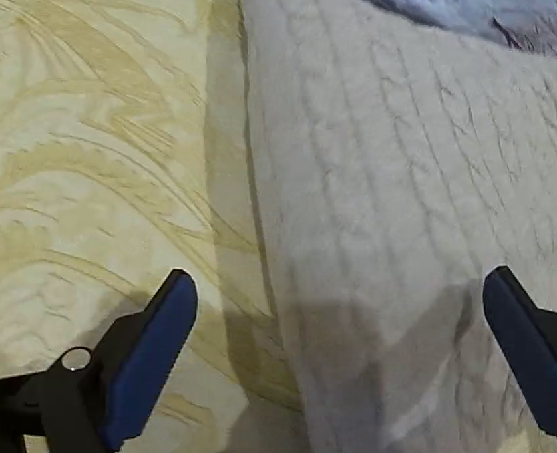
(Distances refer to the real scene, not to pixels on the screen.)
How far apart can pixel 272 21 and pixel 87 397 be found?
0.499 ft

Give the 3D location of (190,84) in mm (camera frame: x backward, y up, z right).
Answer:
(-171, 61, -40)

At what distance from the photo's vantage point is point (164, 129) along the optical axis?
15.8cm

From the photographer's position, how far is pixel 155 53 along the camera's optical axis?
16.7 centimetres

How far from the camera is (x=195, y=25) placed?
181 millimetres

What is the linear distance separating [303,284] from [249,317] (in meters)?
0.036

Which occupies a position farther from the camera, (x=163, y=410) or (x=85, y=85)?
(x=85, y=85)

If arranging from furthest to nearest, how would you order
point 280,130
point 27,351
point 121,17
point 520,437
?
point 520,437 > point 121,17 > point 280,130 > point 27,351

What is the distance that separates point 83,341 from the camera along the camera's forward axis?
0.395 feet

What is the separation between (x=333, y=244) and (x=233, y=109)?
87mm

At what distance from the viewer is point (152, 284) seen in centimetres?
13.8

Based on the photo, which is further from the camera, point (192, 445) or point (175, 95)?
point (175, 95)

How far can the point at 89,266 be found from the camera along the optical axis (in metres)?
0.129

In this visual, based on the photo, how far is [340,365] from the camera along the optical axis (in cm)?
11.5

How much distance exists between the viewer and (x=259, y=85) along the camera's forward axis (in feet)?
0.505

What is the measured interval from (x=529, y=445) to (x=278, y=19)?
0.266 metres

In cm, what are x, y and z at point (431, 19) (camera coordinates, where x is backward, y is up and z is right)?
(-21.6, 12.6, 9.2)

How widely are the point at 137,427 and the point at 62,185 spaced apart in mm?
92

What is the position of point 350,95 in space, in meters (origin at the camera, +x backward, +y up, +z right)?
(-0.142, 0.047, 0.026)

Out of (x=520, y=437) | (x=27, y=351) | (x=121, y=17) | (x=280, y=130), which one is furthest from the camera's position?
(x=520, y=437)

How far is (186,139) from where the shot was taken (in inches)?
6.37

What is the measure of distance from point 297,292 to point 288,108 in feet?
0.211
